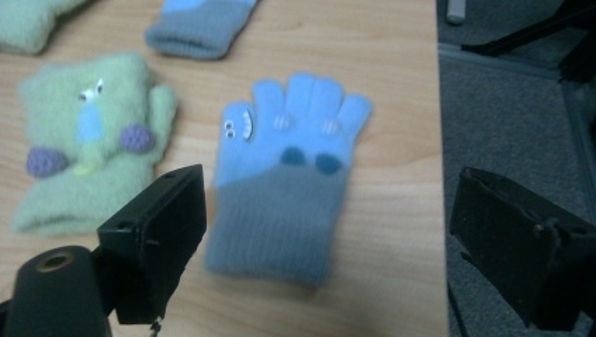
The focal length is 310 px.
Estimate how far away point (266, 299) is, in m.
0.14
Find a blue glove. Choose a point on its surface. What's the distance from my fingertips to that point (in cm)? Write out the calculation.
Where the fingertips would meet: at (321, 186), depth ≈ 11.2 cm
Blue glove: at (281, 174), depth ≈ 15.8 cm
Ahead = object depth - fingertip depth = 15.8 - 11.2 = 4.6 cm
Right of the fingertips ≈ -1.7 cm
Down from the fingertips ≈ -0.3 cm
Total distance = sqrt(ahead^2 + right^2 + down^2) = sqrt(4.6^2 + (-1.7)^2 + (-0.3)^2) = 4.9 cm
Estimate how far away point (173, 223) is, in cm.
7.4
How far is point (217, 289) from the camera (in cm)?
14.1
